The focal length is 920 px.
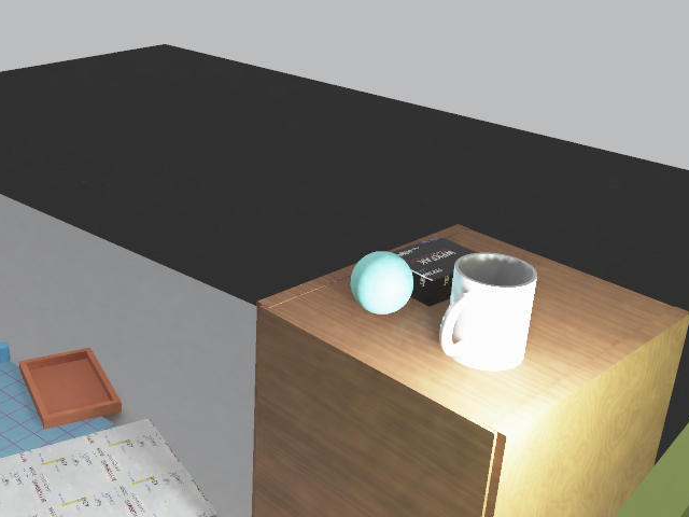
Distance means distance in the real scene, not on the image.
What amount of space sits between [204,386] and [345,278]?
44.6 centimetres

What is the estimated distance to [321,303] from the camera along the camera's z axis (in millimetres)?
847

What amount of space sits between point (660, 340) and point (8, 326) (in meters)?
0.965

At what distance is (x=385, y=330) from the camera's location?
80.8 centimetres

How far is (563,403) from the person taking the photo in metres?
0.727

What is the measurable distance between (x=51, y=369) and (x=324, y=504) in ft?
1.918

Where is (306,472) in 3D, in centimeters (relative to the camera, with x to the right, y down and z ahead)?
(-3.6, 19.9, 85.1)

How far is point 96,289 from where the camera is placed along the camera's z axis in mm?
1513

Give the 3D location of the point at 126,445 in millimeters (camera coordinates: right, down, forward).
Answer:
(-271, 232, 1131)

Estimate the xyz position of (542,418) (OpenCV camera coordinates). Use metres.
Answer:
(0.151, 0.122, 0.707)

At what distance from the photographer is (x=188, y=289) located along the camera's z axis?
1534 mm

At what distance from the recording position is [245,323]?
4.719ft

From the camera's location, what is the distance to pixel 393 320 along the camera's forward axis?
82.5cm

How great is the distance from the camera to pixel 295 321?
0.812 metres

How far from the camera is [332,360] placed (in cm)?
78.3

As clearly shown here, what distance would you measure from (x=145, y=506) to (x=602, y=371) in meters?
0.545
